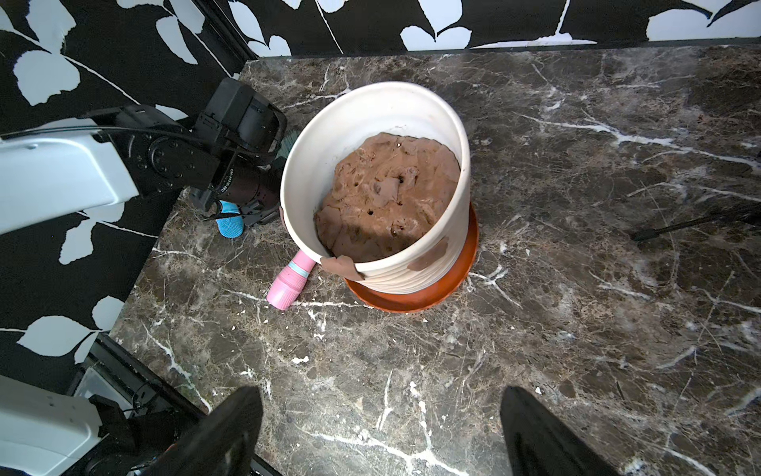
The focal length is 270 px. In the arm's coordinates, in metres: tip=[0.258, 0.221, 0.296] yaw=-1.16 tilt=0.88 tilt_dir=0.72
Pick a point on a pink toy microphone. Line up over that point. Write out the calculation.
Pink toy microphone: at (289, 283)
Spot straight below the gripper: (453, 366)
Gap right in the image ≈ -0.234 m
Gap up in the image ≈ 0.107 m
Image right, in the arm's axes = (cos(yaw), sin(yaw)) = (cos(-1.16), sin(-1.16)) = (0.399, -0.917)
Image up, in the arm's axes = (-sin(yaw), cos(yaw)) = (0.917, 0.399)
Move = gap right * image right + gap up * image up = -0.234 * (0.399, -0.917) + 0.107 * (0.917, 0.399) = (0.005, 0.257) m
Goal = tip + move = (0.258, 0.221) + (0.005, 0.257) = (0.263, 0.478) m
Length of the move = sqrt(0.005^2 + 0.257^2) = 0.257 m
Lined up to begin with (within 0.02 m)? 0.257 >= 0.02, so no
